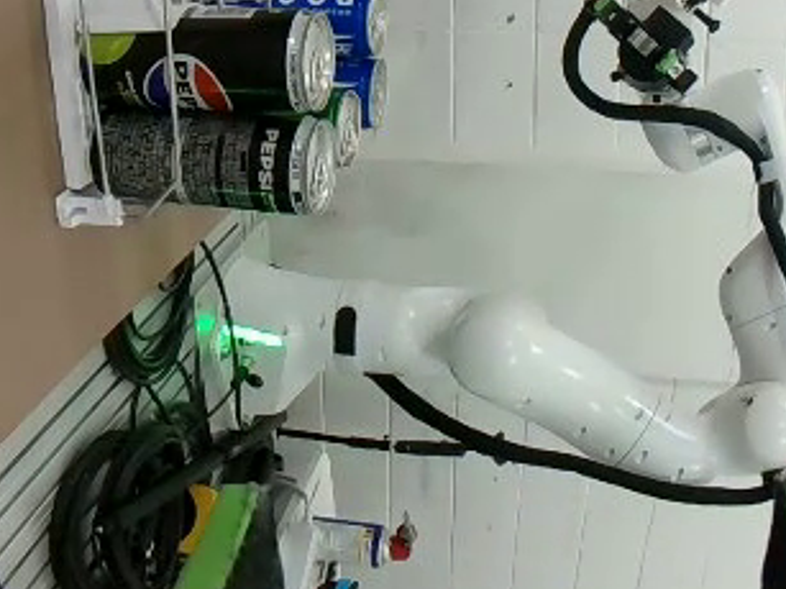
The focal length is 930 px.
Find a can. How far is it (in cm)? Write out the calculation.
Position in the image: (239, 57)
Endpoints: (90, 58), (334, 58)
Span in pixels = 334 − 90 = 244 px
Real span ≈ 13.5 cm
Distance = focal length × real span / span in pixels = 930 × 13.5 / 244 = 51.5 cm
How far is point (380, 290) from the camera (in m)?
1.085
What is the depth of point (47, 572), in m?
0.766
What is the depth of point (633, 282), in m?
1.997
